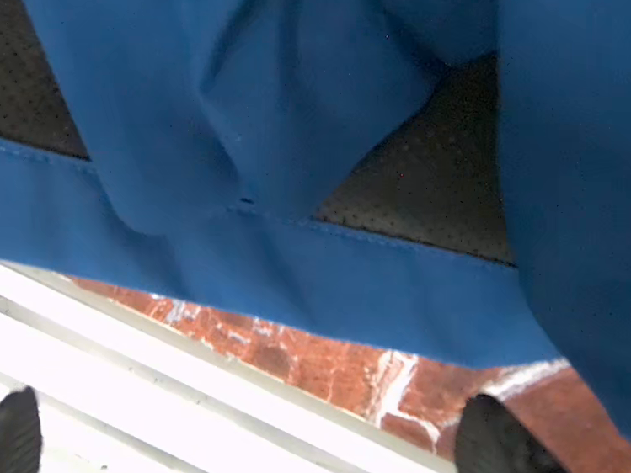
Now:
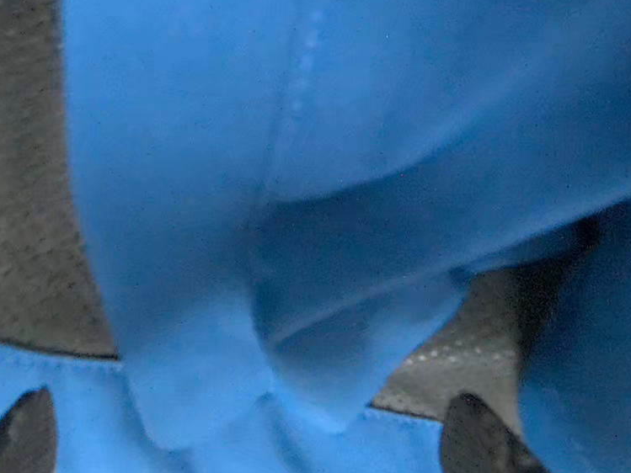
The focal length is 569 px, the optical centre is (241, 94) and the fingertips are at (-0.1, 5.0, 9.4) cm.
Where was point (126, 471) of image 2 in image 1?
[115, 269]
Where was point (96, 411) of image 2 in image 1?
[80, 204]
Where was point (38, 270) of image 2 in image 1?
[24, 75]
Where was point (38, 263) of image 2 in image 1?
[24, 69]
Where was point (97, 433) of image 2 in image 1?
[84, 227]
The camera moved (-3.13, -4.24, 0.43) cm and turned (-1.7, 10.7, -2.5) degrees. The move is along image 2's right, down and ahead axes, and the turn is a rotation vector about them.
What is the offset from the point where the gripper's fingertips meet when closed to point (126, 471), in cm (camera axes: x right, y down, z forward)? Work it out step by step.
In image 1: (115, 269)
Lens distortion: small
Corrected for the turn = (115, 269) rotated by (1.7, -10.7, 2.5) degrees = (-9, 253)
Shift in y = 253 − 471 = -218 px
Pixels from centre = 253 − 94 = 159 px
Depth = (focal length × move down − pixels from centre × move ahead) ÷ shift = (569 × (-4.24) − 159 × 0.43) ÷ (-218) = (-2412.56 − 68.37) ÷ (-218) = -2480.93 ÷ (-218) = 11.4 cm
Right of the camera ≈ -2.3 cm
Down from the camera ≈ 7.1 cm
From the fingertips = (right, down, depth) − fingertips = (-2.3, 7.1, 11.4) − (-0.1, 5.0, 9.4) = (-2.2, 2.1, 2.0) cm
Between the fingers? no
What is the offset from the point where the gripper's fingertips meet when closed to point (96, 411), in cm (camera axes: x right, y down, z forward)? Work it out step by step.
In image 1: (80, 204)
Lens distortion: small
Corrected for the turn = (80, 204) rotated by (1.7, -10.7, 2.5) degrees = (-46, 184)
Shift in y = 184 − 411 = -227 px
Pixels from centre = 184 − 94 = 90 px
Depth = (focal length × move down − pixels from centre × move ahead) ÷ shift = (569 × (-4.24) − 90 × 0.43) ÷ (-227) = (-2412.56 − 38.7) ÷ (-227) = -2451.26 ÷ (-227) = 10.8 cm
Right of the camera ≈ -2.7 cm
Down from the camera ≈ 5.6 cm
From the fingertips = (right, down, depth) − fingertips = (-2.7, 5.6, 10.8) − (-0.1, 5.0, 9.4) = (-2.6, 0.6, 1.4) cm
Between the fingers? maybe
